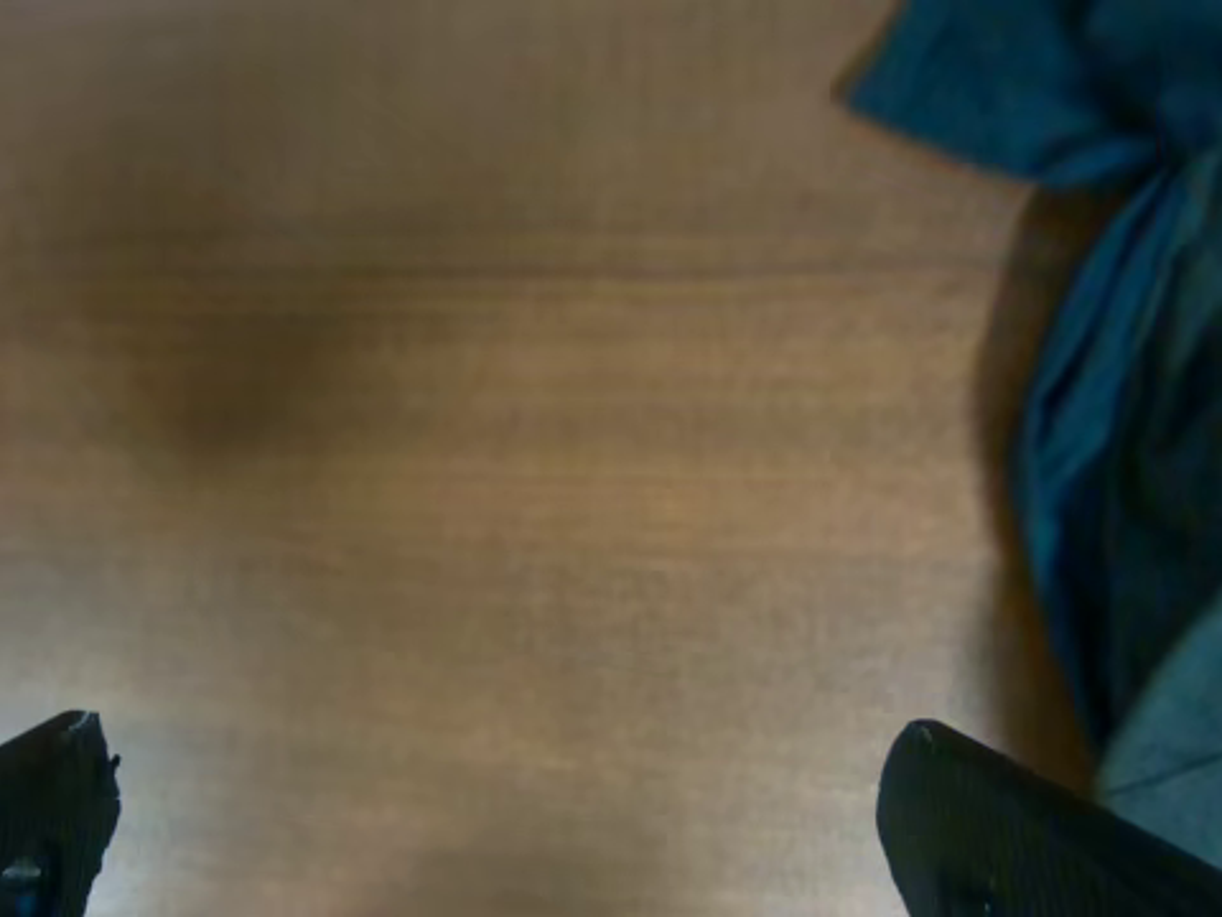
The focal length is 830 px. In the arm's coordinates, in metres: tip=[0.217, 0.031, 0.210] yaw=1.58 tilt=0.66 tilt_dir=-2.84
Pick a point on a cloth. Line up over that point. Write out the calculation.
Cloth: pixel (1146, 98)
Going straight down, the gripper lands at: (628, 663)
Error right in the image ≈ 0.184 m
Error up in the image ≈ 0.195 m
Image right, in the arm's axes = (cos(yaw), sin(yaw)) = (cos(1.58), sin(1.58)) = (-0.009, 1.000)
Image up, in the arm's axes = (-sin(yaw), cos(yaw)) = (-1.000, -0.009)
Move = error right × image right + error up × image up = 0.184 × (-0.009, 1.000) + 0.195 × (-1.000, -0.009) = (-0.197, 0.182) m
Goal = tip + move = (0.217, 0.031) + (-0.197, 0.182) = (0.020, 0.213) m
Length of the move = √((-0.197)² + 0.182²) = 0.268 m
Lined up to begin with (within 0.02 m)? 0.268 ≥ 0.02, so no
